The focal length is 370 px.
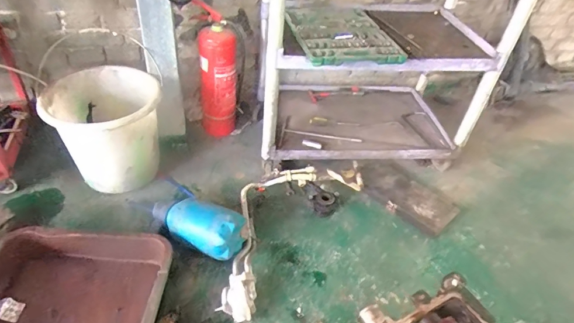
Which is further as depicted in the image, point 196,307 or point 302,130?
point 302,130

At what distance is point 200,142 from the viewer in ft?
4.606

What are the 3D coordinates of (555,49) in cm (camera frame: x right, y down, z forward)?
(128.4, -53.6, 185.1)

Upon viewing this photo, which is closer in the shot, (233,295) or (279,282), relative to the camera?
(233,295)

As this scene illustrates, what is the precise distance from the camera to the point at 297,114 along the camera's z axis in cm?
140.4

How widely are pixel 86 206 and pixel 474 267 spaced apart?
1.178 m

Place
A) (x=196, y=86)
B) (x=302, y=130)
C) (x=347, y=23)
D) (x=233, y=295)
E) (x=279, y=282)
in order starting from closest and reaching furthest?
(x=233, y=295), (x=279, y=282), (x=347, y=23), (x=302, y=130), (x=196, y=86)

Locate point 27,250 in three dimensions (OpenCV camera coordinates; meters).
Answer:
(-0.674, 0.230, 0.939)

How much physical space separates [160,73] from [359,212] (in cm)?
77.5

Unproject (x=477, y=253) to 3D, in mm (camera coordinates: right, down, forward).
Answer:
(562, 272, 1128)

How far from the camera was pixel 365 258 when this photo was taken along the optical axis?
1.085 metres

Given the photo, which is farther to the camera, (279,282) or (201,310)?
(279,282)

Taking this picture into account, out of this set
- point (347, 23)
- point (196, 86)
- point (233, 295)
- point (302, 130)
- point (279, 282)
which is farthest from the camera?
point (196, 86)

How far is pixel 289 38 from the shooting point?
1132 mm

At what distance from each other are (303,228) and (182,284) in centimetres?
38.9

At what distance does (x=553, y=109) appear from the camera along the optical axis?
161.2 centimetres

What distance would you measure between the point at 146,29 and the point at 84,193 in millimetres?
545

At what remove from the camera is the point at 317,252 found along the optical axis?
3.574 ft

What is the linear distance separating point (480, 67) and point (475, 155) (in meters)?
0.461

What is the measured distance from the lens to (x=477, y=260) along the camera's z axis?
3.665 ft

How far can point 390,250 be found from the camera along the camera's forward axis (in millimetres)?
1115

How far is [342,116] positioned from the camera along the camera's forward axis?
146.0 centimetres

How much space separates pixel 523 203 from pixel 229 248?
99.7cm
